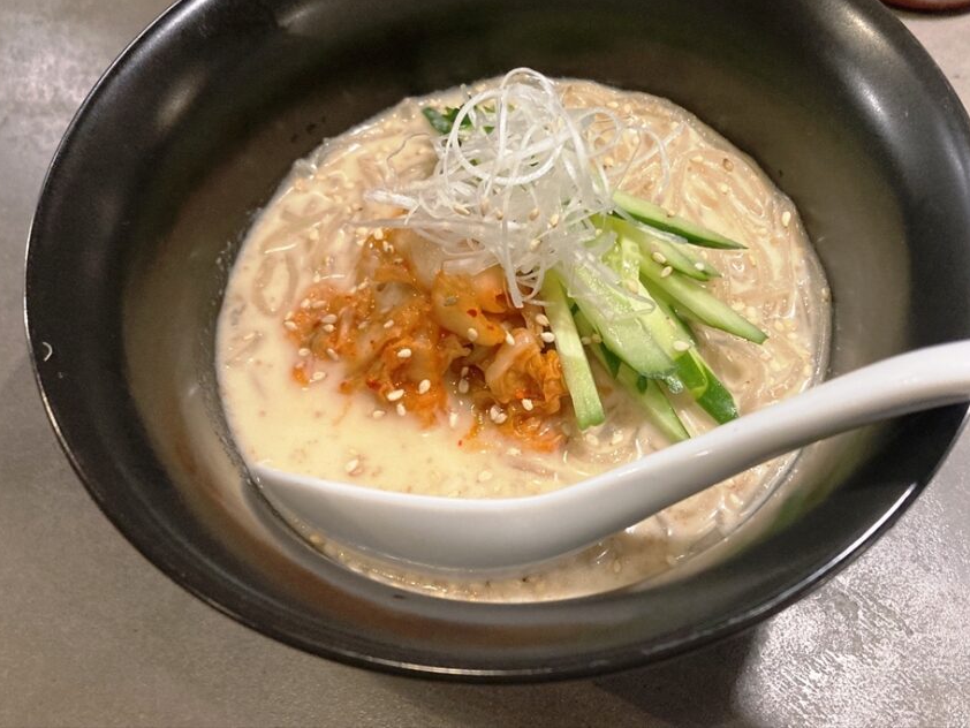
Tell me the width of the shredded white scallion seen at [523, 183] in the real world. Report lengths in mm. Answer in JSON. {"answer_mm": 66}
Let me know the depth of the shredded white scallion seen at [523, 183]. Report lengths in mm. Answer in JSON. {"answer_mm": 291}
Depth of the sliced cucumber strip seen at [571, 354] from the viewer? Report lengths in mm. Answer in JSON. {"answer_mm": 283}
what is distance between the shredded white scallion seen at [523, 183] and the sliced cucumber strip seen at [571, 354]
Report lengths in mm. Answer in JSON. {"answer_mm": 42}
